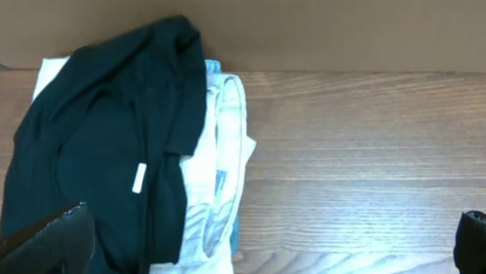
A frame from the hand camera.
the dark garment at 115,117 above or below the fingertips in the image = above
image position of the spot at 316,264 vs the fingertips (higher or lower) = lower
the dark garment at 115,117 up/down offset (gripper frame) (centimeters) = down 13
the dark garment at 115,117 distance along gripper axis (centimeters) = 27
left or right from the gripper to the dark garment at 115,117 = left
